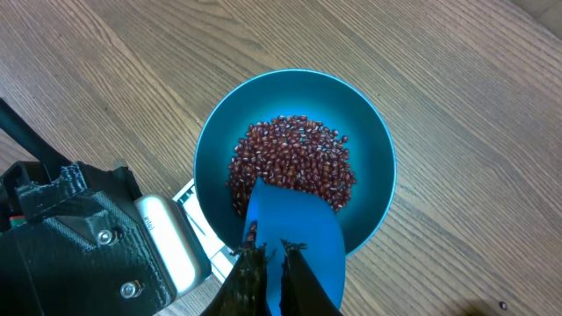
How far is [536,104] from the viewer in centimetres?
32.6

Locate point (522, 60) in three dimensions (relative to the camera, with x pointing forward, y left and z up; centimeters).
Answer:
(33.3, -28.8, 11.4)

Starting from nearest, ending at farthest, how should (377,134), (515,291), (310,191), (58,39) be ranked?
(377,134) → (310,191) → (515,291) → (58,39)

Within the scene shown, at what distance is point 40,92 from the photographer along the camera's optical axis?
1.211 ft

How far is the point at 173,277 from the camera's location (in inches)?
3.95

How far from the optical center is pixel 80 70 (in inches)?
14.51

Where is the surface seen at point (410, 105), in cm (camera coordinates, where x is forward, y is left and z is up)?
(33.6, -15.6, 6.0)

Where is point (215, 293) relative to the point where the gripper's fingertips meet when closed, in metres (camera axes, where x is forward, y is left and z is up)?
(0.231, 0.072, -0.123)

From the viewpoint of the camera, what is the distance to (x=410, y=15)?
34.8 cm

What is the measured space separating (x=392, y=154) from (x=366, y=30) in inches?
7.78

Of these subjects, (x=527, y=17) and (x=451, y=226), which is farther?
(x=527, y=17)

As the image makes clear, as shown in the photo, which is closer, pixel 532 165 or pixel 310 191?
pixel 310 191

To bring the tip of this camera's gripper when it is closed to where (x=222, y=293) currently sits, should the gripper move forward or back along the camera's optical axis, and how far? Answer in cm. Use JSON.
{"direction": "back", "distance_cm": 3.3}

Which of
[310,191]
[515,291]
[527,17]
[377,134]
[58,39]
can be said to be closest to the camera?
[377,134]

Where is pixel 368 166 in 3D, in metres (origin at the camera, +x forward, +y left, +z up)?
(0.264, -0.083, -0.009)

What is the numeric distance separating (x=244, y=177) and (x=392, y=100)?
19.9 centimetres

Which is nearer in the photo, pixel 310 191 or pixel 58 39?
pixel 310 191

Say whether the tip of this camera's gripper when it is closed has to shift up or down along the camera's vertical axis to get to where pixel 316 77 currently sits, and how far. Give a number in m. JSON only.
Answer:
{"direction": "up", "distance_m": 0.103}

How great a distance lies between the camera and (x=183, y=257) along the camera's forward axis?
0.10 metres

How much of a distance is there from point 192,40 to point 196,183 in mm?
216

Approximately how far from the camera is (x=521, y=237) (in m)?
0.31

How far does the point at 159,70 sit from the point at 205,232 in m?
0.21

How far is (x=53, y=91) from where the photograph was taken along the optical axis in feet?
1.21

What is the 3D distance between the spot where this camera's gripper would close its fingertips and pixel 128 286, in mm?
52

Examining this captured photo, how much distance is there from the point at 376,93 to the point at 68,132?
38.7 cm

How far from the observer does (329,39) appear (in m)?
0.35

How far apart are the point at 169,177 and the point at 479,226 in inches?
14.24
